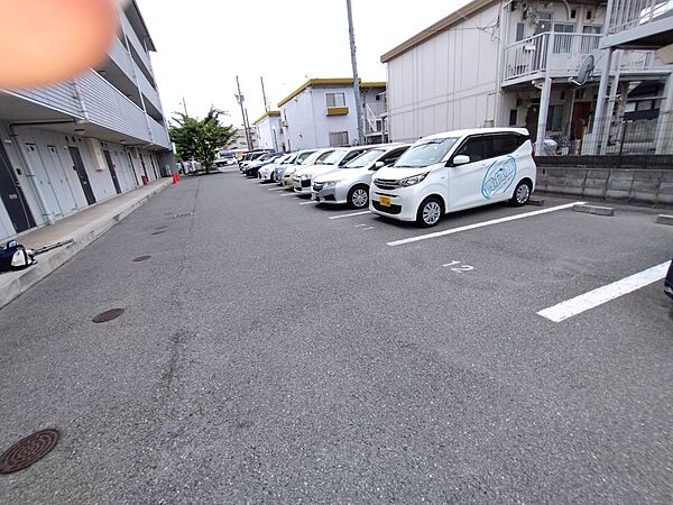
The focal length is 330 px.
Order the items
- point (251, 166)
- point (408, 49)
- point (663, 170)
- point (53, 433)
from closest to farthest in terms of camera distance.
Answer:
point (53, 433) → point (663, 170) → point (408, 49) → point (251, 166)

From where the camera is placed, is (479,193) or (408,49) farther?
(408,49)

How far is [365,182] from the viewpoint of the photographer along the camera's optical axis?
8.20 metres

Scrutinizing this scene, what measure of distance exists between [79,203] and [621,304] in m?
14.1

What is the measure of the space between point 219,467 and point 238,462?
0.10 m

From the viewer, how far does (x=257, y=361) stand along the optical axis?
8.61 feet

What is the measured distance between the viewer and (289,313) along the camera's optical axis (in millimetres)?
3355

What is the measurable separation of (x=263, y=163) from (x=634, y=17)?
20.0 meters

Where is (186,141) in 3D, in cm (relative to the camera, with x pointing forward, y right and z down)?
(3053, -1405, -1037)

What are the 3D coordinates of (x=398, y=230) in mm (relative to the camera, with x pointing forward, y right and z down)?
(6090, 1165, -409)

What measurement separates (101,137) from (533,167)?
15789 mm

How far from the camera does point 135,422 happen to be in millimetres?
2127

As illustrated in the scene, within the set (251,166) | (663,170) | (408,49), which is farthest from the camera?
(251,166)

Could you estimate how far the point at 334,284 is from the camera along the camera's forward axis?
156 inches

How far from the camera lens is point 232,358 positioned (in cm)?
269

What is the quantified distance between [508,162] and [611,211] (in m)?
1.98

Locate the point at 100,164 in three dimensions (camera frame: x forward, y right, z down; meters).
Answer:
(13.15, -9.54, -3.56)

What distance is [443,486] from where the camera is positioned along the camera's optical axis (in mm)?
1584

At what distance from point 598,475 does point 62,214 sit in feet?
41.8

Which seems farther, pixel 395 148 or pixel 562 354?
pixel 395 148

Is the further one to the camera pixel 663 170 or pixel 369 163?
pixel 369 163

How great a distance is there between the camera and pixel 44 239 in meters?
7.09

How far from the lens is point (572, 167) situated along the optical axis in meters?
7.50
